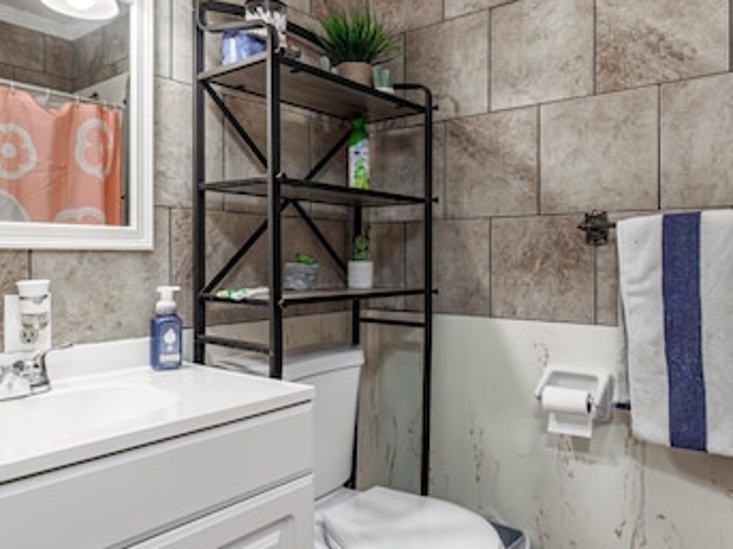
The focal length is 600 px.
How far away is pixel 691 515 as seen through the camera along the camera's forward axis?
4.71ft

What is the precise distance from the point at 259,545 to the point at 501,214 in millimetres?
1092

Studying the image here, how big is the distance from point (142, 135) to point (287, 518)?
0.93 m

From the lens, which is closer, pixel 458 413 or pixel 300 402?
pixel 300 402

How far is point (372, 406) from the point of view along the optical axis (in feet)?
6.82

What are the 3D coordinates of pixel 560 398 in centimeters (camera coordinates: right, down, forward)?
(50, 31, 150)

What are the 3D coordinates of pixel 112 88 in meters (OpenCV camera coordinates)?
(-0.59, -0.44, 1.42)

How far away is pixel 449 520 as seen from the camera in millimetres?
1461

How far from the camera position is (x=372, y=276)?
198 centimetres

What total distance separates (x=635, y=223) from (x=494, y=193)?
1.49ft

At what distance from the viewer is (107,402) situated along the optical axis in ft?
4.09

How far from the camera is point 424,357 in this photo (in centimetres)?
183

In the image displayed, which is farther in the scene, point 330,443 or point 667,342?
point 330,443

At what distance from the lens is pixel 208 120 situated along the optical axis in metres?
1.61

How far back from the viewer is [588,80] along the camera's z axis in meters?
1.57

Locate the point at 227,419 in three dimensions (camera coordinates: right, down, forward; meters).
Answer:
(-0.24, 0.25, 1.07)

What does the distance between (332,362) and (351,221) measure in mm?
584

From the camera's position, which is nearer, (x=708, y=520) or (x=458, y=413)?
(x=708, y=520)

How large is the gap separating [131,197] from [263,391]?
599 millimetres

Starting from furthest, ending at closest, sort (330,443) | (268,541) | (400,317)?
(400,317)
(330,443)
(268,541)

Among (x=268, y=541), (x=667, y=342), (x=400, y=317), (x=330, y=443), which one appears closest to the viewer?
(x=268, y=541)

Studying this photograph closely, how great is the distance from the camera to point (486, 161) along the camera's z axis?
177 centimetres

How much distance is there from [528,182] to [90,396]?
4.02ft
